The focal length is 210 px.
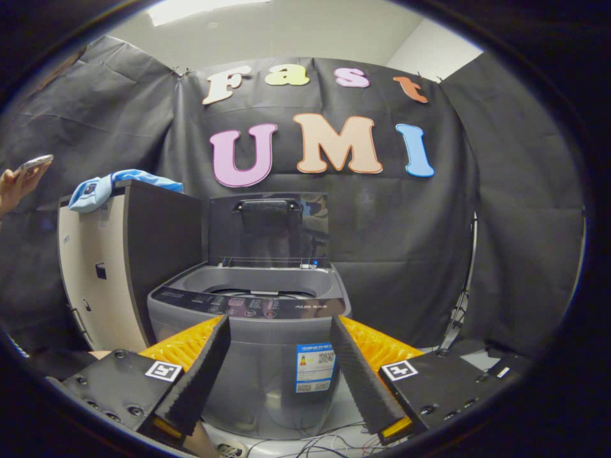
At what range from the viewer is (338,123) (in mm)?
756

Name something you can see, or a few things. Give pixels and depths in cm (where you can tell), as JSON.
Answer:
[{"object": "tall cabinet", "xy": [102, 273]}, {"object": "thin stand", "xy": [462, 299]}, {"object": "grey top-loading washing machine", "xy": [255, 343], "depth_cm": 25.5}]

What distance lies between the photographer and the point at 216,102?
0.796 m

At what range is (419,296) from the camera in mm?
780

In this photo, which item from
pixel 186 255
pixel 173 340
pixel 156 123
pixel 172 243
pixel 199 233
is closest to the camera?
pixel 173 340

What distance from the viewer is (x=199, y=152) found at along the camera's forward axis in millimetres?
806

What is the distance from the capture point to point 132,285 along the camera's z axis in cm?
25.6

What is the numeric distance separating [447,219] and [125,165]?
135.0 centimetres

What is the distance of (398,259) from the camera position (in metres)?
0.770

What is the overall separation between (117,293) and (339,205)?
74.6 cm

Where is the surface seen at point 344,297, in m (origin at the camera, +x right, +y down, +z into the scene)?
(0.069, 0.135, 0.340)

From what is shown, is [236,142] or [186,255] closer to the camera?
[186,255]

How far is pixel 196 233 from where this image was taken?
55.5cm

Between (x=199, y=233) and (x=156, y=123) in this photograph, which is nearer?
(x=199, y=233)

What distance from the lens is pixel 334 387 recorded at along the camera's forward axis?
0.282 metres

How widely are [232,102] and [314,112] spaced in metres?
0.408

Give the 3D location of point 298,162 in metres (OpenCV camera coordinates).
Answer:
(-0.021, -0.291, 0.760)

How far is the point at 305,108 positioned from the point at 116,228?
853mm
